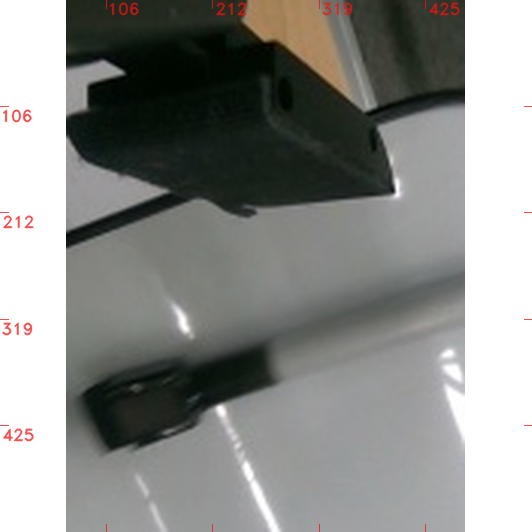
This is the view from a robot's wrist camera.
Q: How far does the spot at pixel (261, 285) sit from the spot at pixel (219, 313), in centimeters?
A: Approx. 1.2 cm
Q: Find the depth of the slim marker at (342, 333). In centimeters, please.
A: Approx. 14.5 cm
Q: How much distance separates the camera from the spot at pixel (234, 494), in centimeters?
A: Approx. 16.0 cm
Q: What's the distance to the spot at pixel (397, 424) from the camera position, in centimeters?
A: Approx. 15.3 cm
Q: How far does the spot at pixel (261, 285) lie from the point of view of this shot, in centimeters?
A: Approx. 15.0 cm
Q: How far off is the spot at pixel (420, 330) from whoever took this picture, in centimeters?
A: Approx. 14.5 cm
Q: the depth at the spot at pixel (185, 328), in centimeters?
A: Approx. 15.3 cm
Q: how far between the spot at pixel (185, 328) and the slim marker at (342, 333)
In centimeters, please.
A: Approx. 3.7 cm
